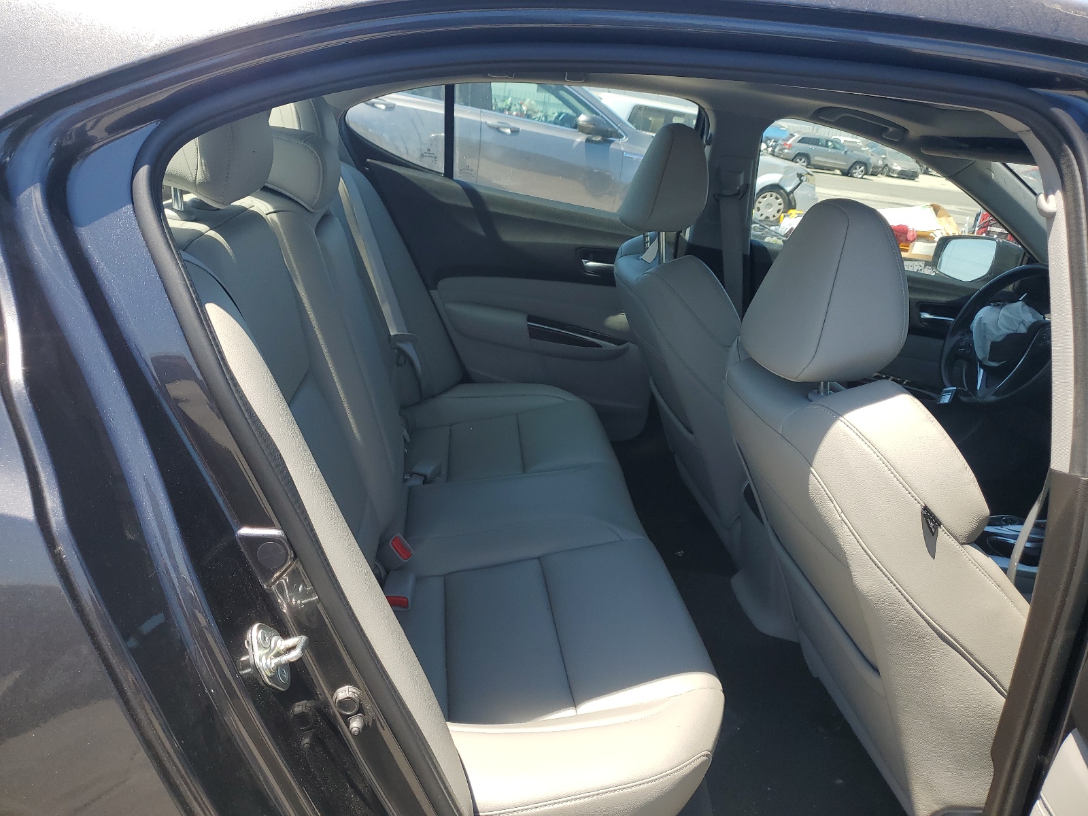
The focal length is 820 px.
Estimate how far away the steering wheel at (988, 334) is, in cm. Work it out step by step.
Endpoints: (1004, 272), (1004, 401)
Physical span ≈ 31.3 cm
Span in the image = 401 - 272 = 129 px
Depth = focal length × physical span / span in the image = 820 × 31.3 / 129 = 199.0 cm
